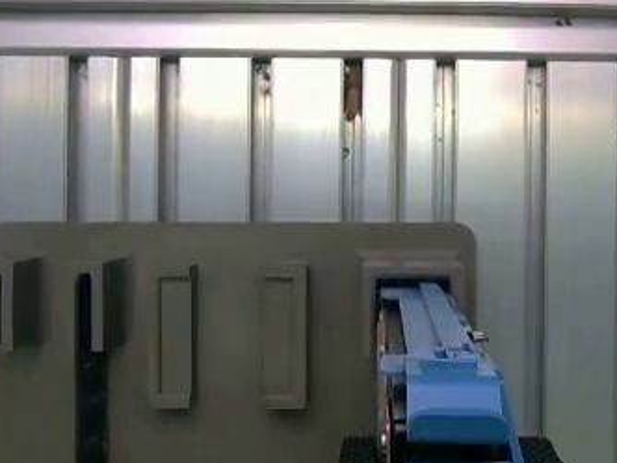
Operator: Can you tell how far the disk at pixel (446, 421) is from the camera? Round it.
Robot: 13 centimetres
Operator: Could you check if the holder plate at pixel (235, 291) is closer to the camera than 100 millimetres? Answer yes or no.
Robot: no
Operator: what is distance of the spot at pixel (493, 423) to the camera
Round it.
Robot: 13 centimetres
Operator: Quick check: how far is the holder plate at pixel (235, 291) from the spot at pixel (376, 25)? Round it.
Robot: 13 centimetres
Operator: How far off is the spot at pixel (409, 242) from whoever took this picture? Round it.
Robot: 31 centimetres
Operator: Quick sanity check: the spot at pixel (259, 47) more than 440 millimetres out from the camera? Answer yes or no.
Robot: no
